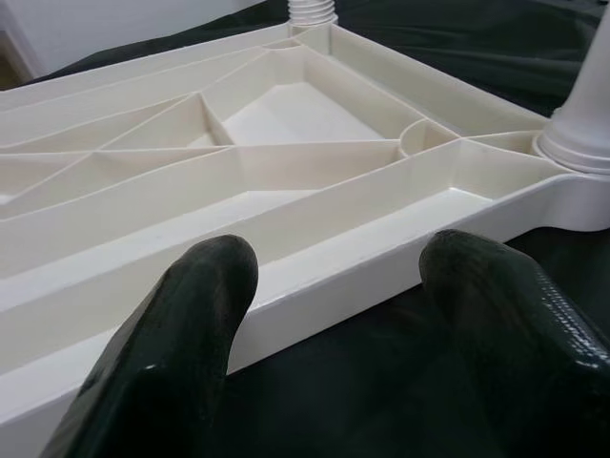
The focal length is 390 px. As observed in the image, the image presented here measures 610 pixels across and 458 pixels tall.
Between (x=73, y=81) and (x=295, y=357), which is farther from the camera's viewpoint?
(x=73, y=81)

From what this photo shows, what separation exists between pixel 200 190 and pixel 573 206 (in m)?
0.194

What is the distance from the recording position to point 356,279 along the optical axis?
15.3 centimetres

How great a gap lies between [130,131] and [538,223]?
0.256 metres

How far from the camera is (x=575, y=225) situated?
0.191 m

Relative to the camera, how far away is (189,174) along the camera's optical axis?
8.66 inches

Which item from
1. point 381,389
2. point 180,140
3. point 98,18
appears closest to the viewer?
point 381,389

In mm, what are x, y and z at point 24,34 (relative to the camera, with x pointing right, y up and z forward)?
(-293, 199, 396)

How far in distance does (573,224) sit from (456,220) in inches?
2.94

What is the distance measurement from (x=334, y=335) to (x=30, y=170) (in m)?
0.214

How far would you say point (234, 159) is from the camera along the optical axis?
228mm

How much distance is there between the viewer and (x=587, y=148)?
17.3 cm

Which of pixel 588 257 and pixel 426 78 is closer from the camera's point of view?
pixel 588 257

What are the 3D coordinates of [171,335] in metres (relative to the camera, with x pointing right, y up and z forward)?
(-0.021, -0.017, 0.059)

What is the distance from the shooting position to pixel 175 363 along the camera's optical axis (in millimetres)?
57

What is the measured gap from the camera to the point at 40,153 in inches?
10.24

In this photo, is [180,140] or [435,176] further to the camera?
[180,140]

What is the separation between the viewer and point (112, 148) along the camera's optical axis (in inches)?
9.78

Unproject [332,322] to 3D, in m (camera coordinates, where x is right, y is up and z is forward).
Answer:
(0.010, -0.040, 0.165)

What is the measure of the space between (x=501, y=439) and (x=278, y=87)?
0.339 m

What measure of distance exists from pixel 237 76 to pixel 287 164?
146mm

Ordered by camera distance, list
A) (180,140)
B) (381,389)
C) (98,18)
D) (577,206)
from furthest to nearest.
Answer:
(98,18) > (180,140) > (577,206) > (381,389)

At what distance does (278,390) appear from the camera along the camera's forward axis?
0.148 meters
